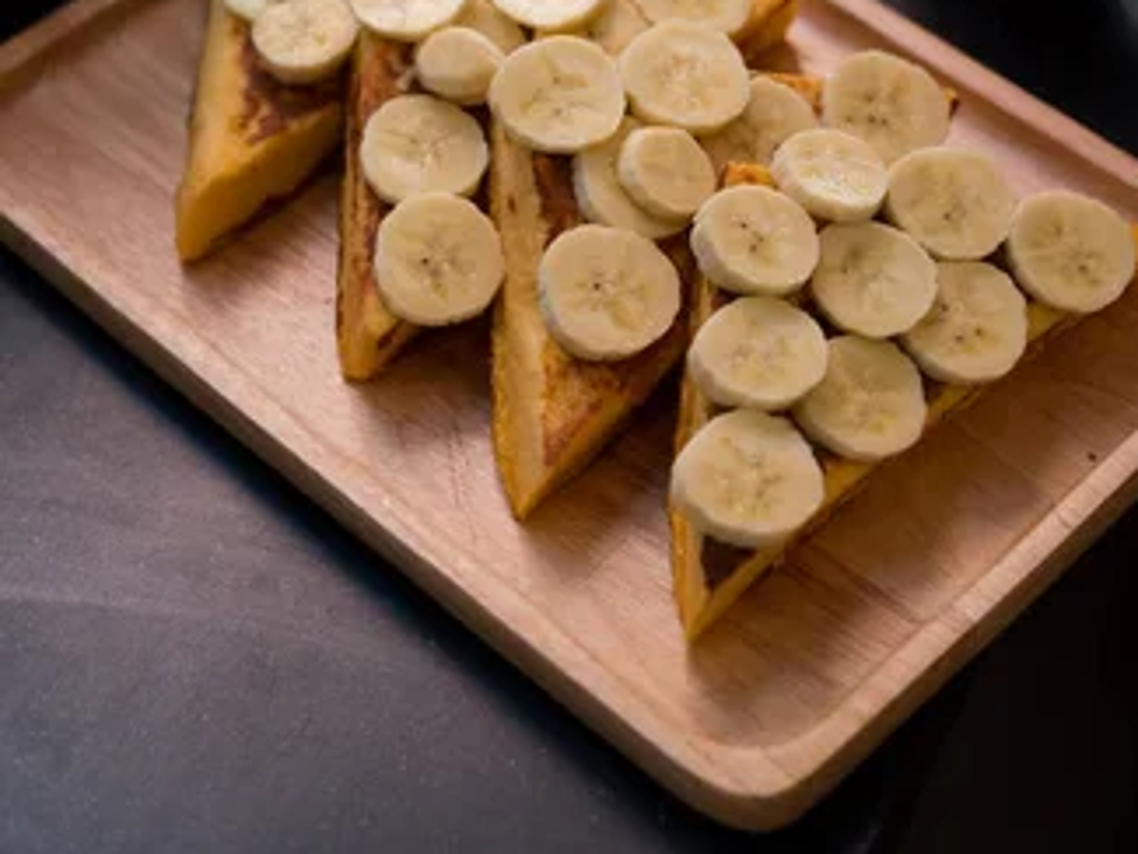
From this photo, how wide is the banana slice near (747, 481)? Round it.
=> Something like 3 centimeters.
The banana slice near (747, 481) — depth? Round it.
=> Looks like 68 centimeters.
